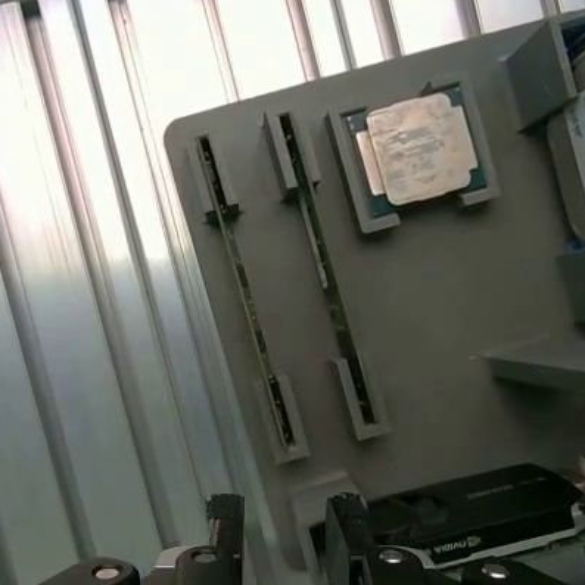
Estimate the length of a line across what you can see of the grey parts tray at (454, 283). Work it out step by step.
True size ≈ 16.1 cm
Edge pixels: (224, 347), (559, 255)
Apparent size = √((559 - 224)² + (347 - 255)²) = 347 px
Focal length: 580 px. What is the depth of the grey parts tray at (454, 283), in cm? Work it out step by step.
Distance from the camera = focal length × true size / apparent size = 580 × 16.1 / 347 = 26.9 cm
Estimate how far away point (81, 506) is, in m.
0.273
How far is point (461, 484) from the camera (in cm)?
23.6
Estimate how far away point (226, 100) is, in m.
0.271
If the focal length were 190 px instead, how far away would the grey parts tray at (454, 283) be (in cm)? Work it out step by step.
Distance from the camera = focal length × true size / apparent size = 190 × 16.1 / 347 = 8.8 cm
